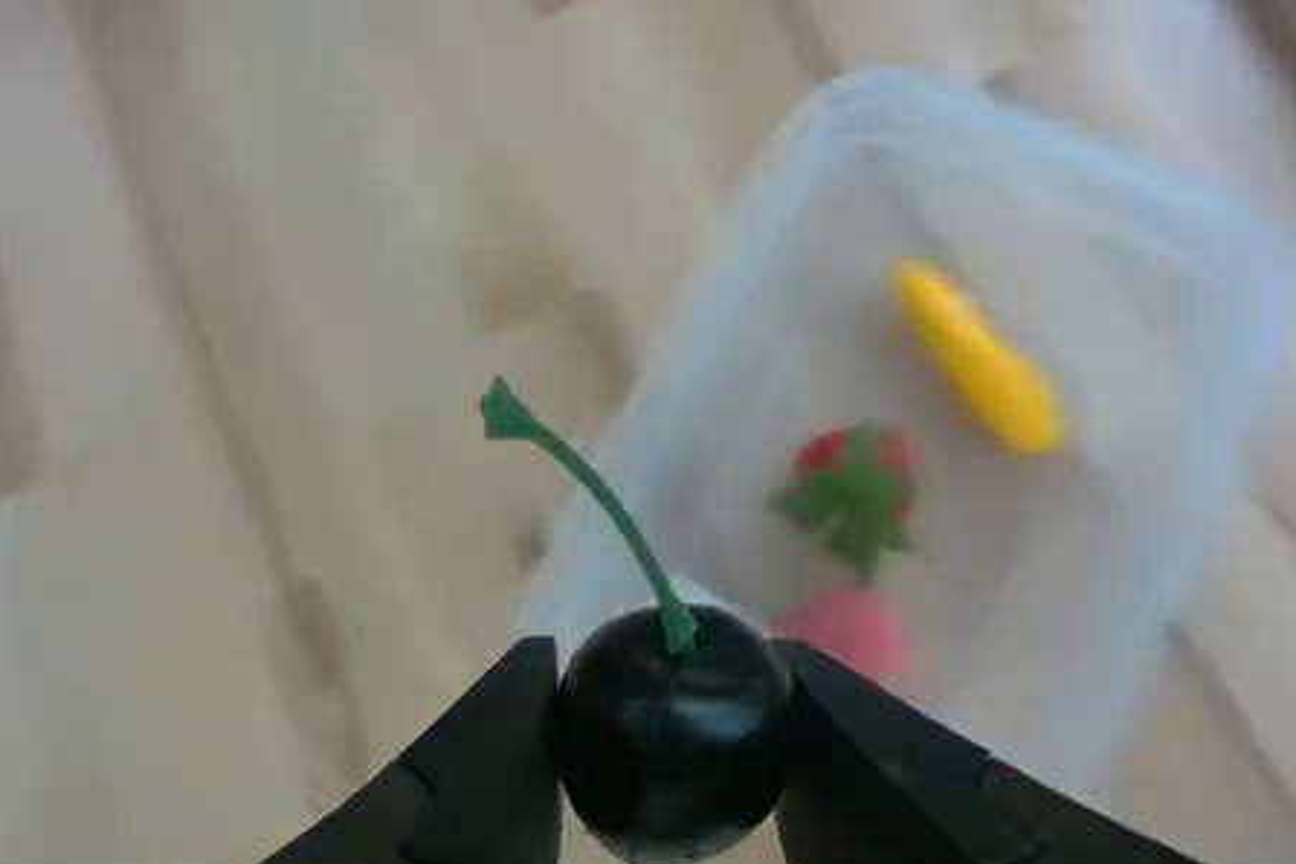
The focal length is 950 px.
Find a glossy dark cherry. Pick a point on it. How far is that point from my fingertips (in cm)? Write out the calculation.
Where the fingertips would meet: pixel (686, 675), depth ≈ 10.9 cm
Glossy dark cherry: pixel (668, 723), depth ≈ 8.4 cm
Ahead = object depth − fingertip depth = 8.4 − 10.9 = -2.5 cm
Right of the fingertips ≈ -0.4 cm
Down from the fingertips ≈ 0.0 cm
Total distance = √(ahead² + right² + down²) = √((-2.5)² + (-0.4)² + 0.0²) = 2.5 cm
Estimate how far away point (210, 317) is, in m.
0.294
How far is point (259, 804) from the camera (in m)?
0.259
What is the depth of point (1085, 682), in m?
0.242
